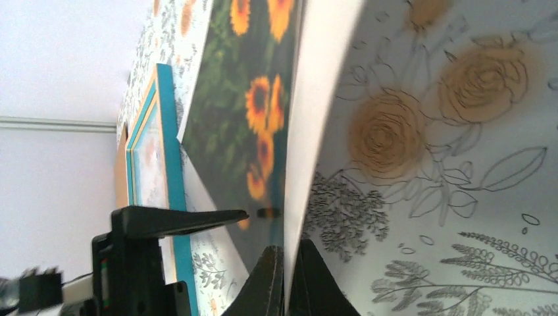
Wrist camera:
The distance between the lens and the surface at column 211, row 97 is 28.7 cm.
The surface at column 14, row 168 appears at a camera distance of 81.9 cm.
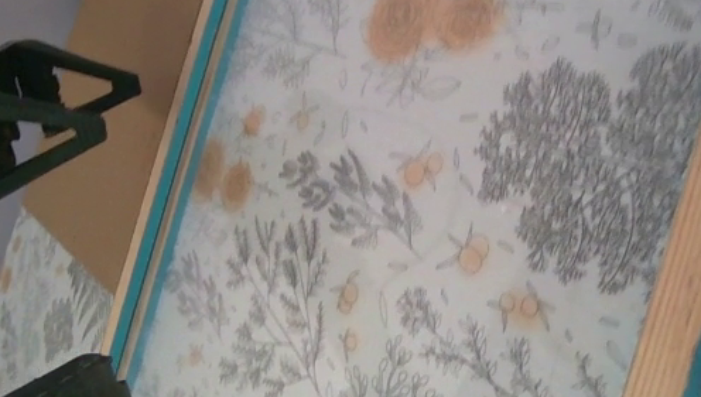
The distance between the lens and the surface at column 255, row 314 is 31.9 cm.
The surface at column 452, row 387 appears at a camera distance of 21.9 cm.
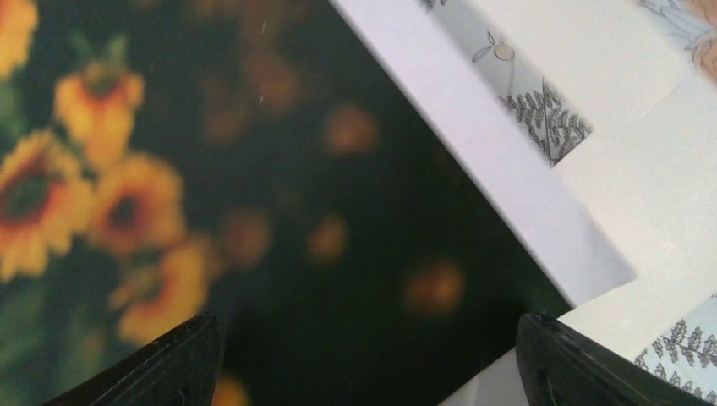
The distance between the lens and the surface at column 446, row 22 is 15.2 cm.
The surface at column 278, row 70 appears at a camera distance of 14.0 cm.
